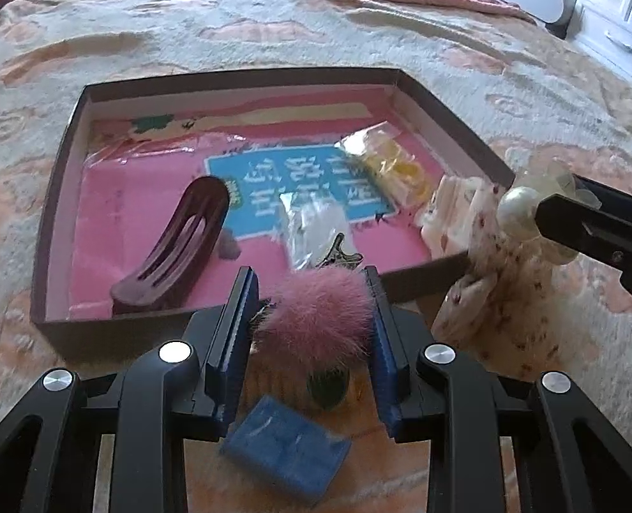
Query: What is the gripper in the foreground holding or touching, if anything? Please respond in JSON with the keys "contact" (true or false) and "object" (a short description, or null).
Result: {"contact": true, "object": "pink fluffy pompom"}
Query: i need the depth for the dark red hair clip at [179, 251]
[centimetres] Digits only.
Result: 20.8
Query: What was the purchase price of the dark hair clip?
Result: Cannot be determined from the photo.
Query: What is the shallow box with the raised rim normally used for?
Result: Holding or storing small items.
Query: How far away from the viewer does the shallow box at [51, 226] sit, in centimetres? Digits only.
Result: 17.7
